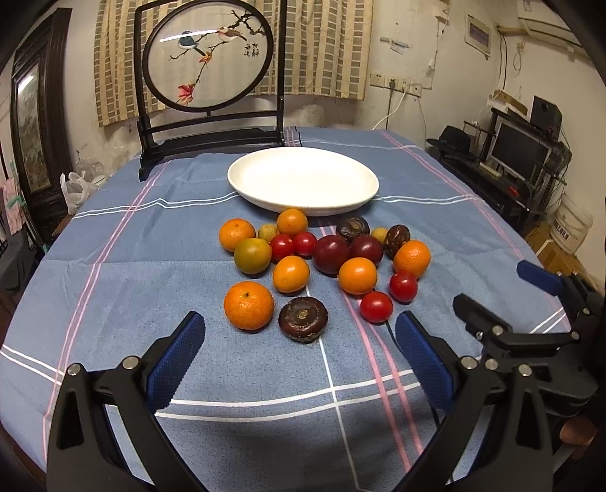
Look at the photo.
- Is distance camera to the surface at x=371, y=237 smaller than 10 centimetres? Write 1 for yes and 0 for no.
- 0
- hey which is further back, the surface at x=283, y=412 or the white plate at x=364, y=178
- I'd go with the white plate at x=364, y=178.
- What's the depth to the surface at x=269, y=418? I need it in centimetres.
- The surface at x=269, y=418 sits about 13.9 centimetres away.
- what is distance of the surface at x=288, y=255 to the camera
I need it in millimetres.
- It's 253 millimetres away.
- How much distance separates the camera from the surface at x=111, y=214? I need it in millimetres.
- That's 319 millimetres.
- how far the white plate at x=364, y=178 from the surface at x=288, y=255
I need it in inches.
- That's roughly 9.5 inches.
